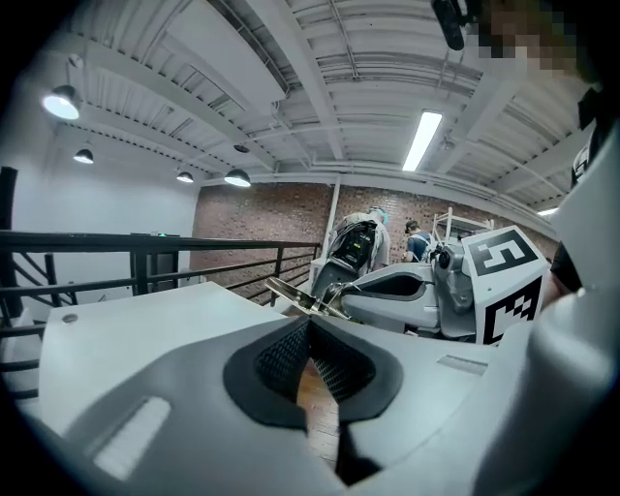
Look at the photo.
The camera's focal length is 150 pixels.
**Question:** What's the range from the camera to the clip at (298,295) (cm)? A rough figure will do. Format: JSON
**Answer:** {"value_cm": 17}

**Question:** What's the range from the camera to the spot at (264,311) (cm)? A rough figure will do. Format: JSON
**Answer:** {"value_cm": 62}

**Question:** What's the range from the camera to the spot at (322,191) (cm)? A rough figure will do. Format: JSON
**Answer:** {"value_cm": 322}

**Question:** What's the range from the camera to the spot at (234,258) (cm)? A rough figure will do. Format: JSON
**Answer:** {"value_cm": 419}

